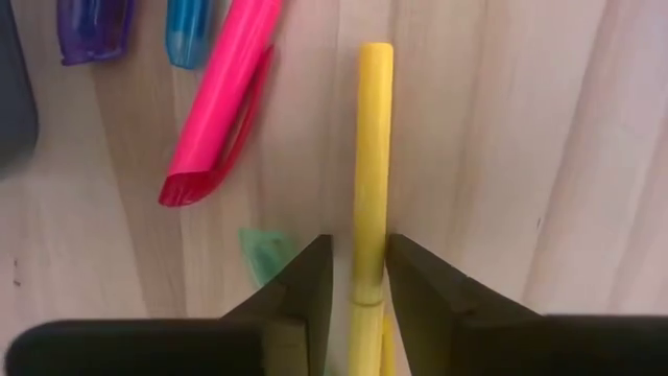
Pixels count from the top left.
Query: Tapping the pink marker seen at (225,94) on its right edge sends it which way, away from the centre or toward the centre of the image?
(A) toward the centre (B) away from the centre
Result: B
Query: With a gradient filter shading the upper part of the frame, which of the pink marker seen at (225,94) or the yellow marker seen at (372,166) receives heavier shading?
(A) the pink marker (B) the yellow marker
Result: A
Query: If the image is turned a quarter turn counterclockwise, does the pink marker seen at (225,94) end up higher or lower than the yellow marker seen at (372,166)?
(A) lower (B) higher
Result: A
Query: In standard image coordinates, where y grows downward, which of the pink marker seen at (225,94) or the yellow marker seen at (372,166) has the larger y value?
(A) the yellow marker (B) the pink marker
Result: A
